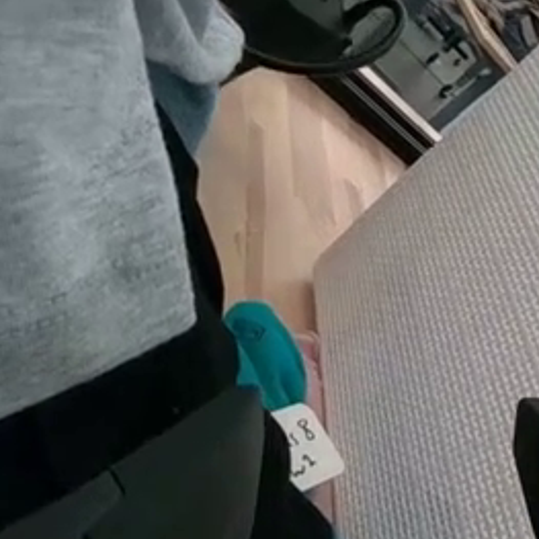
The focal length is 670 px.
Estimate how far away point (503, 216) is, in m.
0.31
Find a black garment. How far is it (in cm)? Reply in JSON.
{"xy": [7, 466], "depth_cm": 11.4}
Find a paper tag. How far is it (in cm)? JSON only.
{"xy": [316, 462], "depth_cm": 27.0}
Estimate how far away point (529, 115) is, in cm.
31.8
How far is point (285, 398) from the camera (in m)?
0.30
